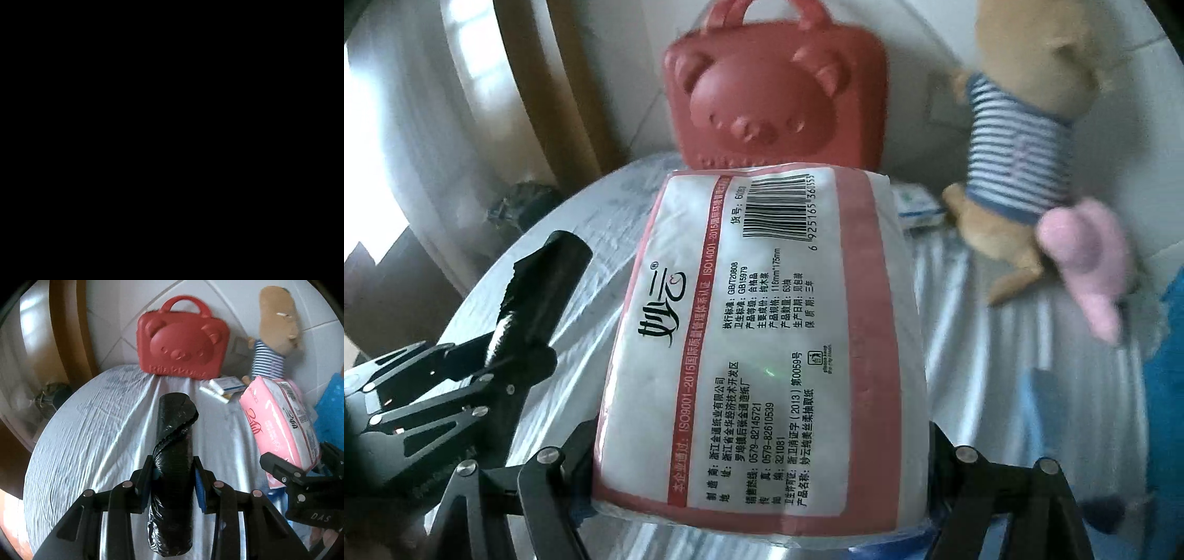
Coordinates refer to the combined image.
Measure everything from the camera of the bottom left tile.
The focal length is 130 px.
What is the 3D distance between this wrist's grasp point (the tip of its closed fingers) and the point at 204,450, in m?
0.17

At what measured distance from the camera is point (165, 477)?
9.1 centimetres

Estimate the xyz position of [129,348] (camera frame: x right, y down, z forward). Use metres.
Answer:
(-0.182, -0.328, 0.481)

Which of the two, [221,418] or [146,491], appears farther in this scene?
[221,418]

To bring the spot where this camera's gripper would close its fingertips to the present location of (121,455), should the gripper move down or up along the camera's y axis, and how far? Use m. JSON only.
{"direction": "down", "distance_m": 0.031}

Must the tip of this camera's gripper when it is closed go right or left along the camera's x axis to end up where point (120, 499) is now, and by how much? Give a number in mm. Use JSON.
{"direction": "left", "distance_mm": 28}

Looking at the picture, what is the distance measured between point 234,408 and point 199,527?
1.098 feet

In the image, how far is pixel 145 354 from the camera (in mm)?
373

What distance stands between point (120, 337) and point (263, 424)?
58.1 centimetres

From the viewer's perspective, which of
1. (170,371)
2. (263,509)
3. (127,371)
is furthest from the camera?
(127,371)

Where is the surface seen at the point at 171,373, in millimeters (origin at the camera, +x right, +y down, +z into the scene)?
(-1, -174, 426)

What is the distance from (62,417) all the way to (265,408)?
492 millimetres

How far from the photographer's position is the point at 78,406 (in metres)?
0.35

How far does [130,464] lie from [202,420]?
8.04 inches

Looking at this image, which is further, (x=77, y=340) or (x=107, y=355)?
(x=107, y=355)

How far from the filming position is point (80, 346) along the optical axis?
36.7 centimetres

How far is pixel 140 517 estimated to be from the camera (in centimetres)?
18.8

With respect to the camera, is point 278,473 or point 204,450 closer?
point 278,473

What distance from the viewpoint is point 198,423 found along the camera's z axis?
330mm

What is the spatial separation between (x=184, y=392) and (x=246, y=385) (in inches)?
9.91

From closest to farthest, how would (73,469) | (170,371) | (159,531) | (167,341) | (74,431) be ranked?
(159,531) → (73,469) → (74,431) → (167,341) → (170,371)

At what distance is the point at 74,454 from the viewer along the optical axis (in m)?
0.25

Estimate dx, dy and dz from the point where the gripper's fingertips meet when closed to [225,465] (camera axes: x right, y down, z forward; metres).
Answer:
(0.118, 0.052, 0.131)

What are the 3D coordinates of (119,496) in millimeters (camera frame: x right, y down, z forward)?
(-30, 41, 64)

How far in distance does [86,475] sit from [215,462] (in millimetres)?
278

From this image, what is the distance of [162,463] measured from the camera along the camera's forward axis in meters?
0.10

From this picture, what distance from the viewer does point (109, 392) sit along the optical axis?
391 mm
